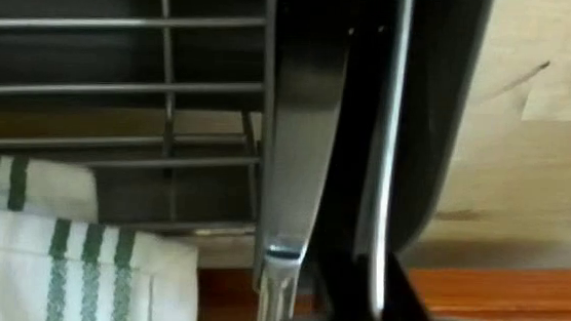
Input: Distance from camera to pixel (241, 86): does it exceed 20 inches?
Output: Nope.
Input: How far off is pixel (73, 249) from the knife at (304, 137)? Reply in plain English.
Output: approx 3.5 inches
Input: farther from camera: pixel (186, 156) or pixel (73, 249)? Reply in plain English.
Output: pixel (186, 156)
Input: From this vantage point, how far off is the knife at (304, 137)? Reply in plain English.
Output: It's 9.6 inches away.
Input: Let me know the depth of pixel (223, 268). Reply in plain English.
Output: Depth: 11.3 inches.
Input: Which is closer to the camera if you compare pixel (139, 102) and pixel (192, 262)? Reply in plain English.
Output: It's pixel (192, 262).
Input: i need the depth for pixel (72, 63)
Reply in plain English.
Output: The camera is 12.3 inches from pixel (72, 63).
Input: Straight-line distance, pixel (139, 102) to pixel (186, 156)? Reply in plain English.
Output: I get 1.3 inches.
